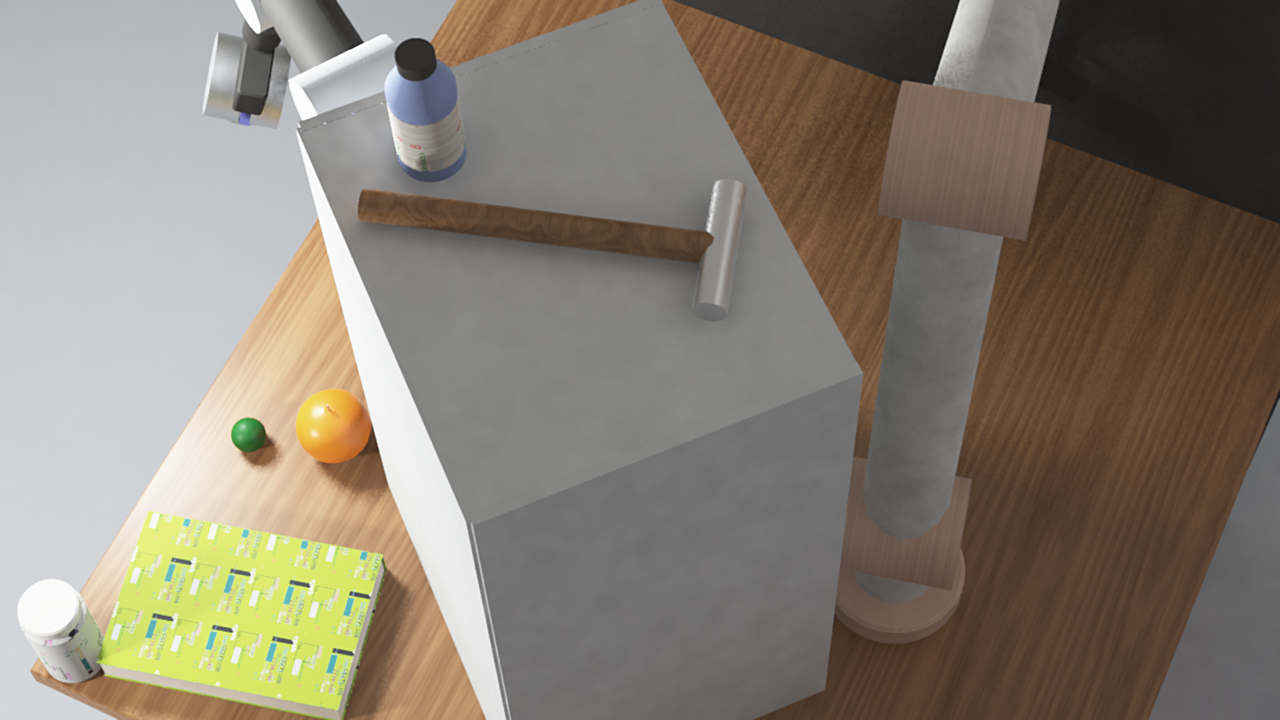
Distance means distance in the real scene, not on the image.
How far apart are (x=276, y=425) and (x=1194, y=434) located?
0.941 m

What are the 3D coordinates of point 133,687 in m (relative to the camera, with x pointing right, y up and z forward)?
(-0.494, -0.319, 2.344)

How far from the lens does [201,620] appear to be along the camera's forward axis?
2.339 m

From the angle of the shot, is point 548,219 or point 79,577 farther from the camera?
point 79,577

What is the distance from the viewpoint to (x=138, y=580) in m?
2.362

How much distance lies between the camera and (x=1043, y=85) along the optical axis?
8.387 ft

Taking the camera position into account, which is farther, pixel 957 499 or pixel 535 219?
pixel 957 499

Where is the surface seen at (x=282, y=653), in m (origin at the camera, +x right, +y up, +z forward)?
(-0.345, -0.283, 2.321)

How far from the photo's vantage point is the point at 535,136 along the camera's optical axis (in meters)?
1.878

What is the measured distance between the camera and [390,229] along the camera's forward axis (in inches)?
72.42

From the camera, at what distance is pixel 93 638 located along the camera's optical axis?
90.76 inches

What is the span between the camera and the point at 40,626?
224.7 centimetres

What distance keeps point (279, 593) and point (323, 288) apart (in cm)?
36.9

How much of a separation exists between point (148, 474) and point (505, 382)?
1573mm

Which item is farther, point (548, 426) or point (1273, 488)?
point (1273, 488)

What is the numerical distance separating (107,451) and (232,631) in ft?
3.236

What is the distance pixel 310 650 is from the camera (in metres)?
2.321

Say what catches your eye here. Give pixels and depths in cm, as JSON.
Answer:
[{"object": "bottle", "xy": [425, 113], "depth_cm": 178.0}, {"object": "ball", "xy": [248, 434], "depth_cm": 243.8}]
